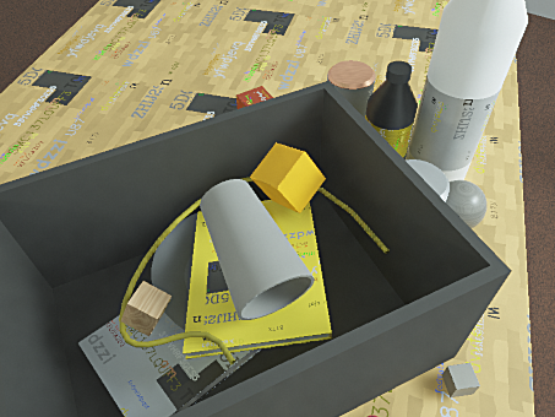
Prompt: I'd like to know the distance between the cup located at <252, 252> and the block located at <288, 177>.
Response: 0.129 m.

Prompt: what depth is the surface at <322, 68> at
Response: 0.882 m.

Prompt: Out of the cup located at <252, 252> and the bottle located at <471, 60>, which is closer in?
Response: The cup.

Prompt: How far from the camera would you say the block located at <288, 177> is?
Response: 0.488 m.

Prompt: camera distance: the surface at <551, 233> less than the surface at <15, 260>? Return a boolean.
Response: False

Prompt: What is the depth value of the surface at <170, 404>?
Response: 0.462 m.

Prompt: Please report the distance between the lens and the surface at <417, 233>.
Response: 0.472 m.

